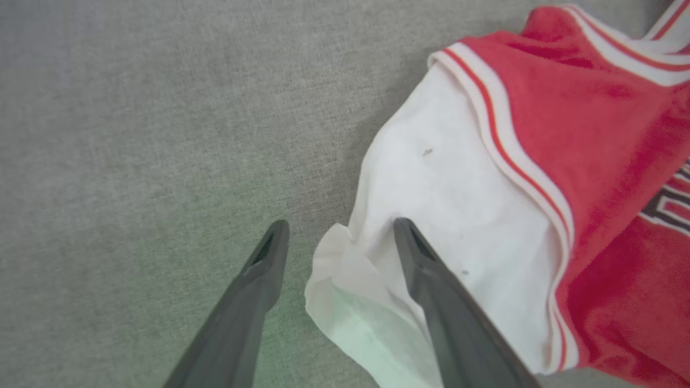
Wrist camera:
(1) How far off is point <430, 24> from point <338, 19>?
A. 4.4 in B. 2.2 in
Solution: B. 2.2 in
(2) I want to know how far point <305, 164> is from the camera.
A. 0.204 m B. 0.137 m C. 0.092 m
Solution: B. 0.137 m
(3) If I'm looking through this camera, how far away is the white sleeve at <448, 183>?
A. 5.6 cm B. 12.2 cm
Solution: B. 12.2 cm
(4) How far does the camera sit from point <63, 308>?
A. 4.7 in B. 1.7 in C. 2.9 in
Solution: A. 4.7 in
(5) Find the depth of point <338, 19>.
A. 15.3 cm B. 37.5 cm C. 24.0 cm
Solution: A. 15.3 cm
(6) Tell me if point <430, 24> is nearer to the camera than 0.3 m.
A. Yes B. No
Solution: A. Yes
